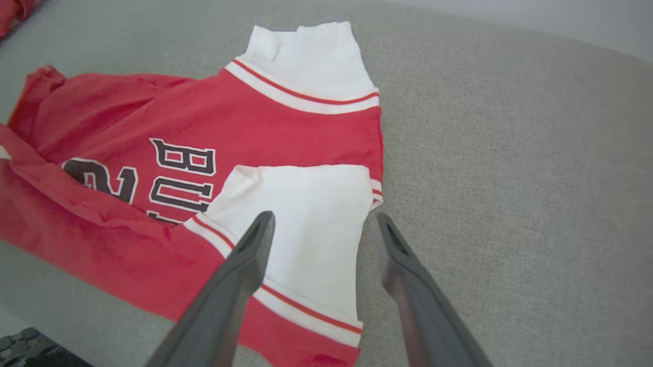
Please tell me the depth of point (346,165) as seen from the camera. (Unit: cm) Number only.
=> 21
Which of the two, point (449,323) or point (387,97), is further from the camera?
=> point (387,97)
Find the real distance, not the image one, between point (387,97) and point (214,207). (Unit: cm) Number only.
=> 19
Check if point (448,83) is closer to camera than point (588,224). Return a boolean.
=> False
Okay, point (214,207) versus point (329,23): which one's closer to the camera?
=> point (214,207)
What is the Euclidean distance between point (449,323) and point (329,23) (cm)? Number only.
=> 34
